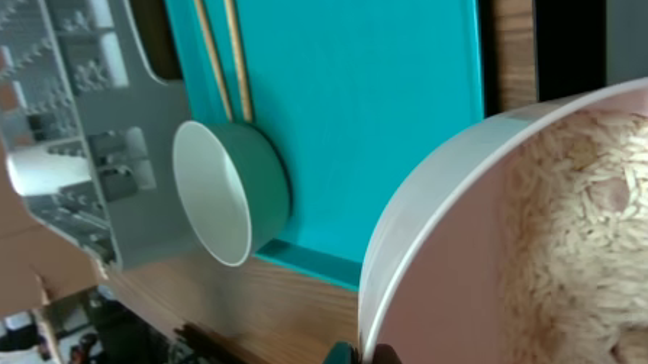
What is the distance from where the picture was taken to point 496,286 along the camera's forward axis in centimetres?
12.9

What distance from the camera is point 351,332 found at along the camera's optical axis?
1.241ft

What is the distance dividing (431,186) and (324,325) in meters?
0.34

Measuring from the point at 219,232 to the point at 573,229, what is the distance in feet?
1.14

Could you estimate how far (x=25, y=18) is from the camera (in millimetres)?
715

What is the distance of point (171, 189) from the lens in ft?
1.56

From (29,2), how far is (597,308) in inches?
30.88

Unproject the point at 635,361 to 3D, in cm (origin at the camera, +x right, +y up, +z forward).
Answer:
(9.1, -5.3, 12.8)

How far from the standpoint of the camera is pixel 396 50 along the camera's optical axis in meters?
0.27

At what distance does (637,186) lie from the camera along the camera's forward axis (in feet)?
0.39

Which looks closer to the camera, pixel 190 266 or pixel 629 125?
pixel 629 125

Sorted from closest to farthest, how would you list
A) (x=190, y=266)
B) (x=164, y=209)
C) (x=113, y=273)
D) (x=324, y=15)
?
(x=324, y=15) < (x=164, y=209) < (x=190, y=266) < (x=113, y=273)

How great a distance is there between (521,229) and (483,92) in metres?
0.11

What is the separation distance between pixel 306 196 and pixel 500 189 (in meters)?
0.26

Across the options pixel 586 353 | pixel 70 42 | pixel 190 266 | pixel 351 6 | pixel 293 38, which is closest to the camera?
pixel 586 353

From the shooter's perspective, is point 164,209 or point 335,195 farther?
point 164,209

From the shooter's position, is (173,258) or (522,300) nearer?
(522,300)

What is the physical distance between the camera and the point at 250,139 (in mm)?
369

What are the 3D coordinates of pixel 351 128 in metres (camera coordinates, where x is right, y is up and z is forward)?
(0.019, 0.035, 0.311)

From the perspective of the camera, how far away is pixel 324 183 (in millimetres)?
348

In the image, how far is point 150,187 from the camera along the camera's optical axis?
463mm

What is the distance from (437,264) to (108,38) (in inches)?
16.11

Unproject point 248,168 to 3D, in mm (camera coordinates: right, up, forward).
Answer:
(-54, 9, 349)
